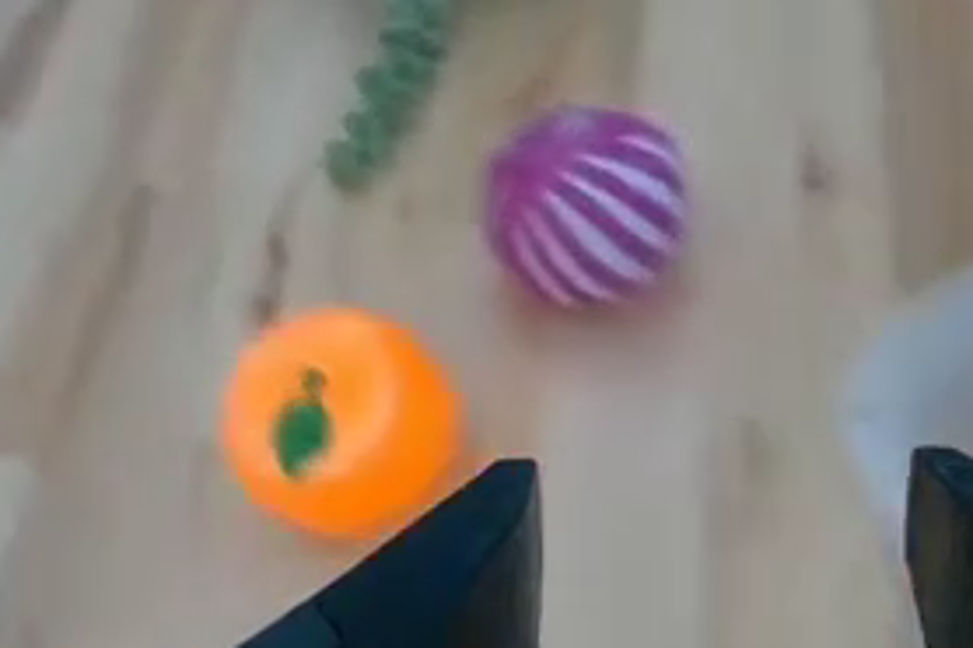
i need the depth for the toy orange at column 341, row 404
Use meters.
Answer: about 0.250 m
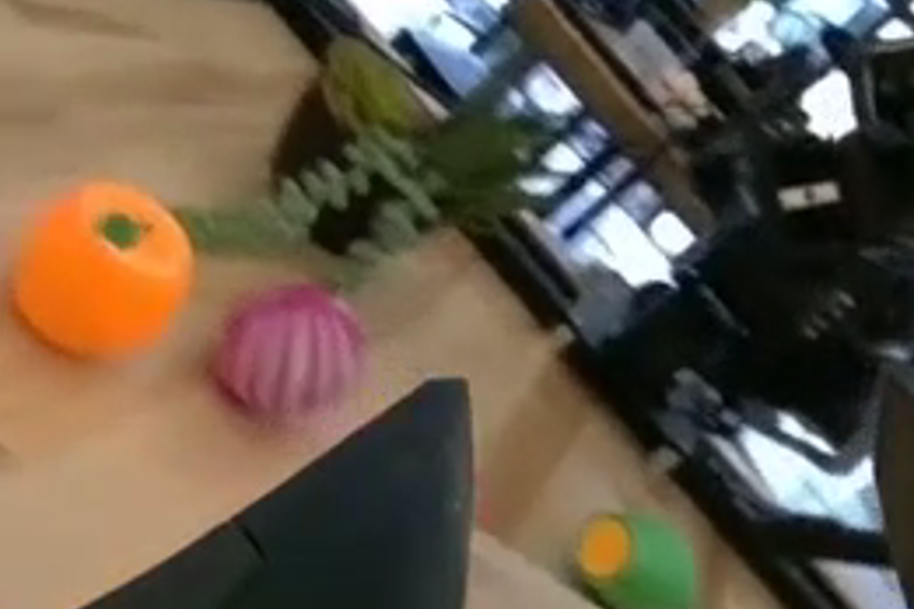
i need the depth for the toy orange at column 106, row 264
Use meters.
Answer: about 0.344 m
